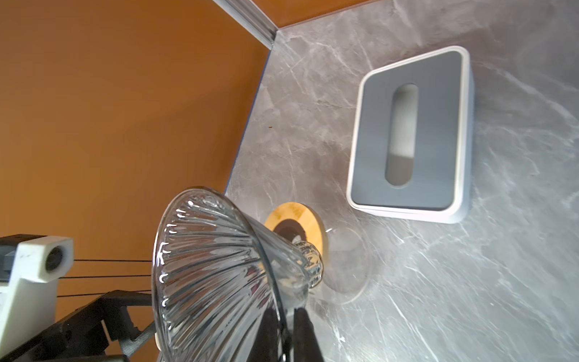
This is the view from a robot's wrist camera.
Judging by depth only, is pixel x=75, y=352 nearer to the viewer than pixel x=83, y=45?

Yes

Is it pixel x=23, y=280 or pixel x=565, y=4 that's farther from the camera?

pixel x=565, y=4

Work out how far pixel x=439, y=53 is from pixel x=565, y=4. Use millimetres.

132

Find the depth of pixel x=387, y=143. Use millimetres.

296

Roughly how far is pixel x=83, y=45 from pixel x=387, y=143 in the actual scene, in millimetres?

550

Give the depth of pixel x=439, y=164 relative to the camera. Use millimetres.

252

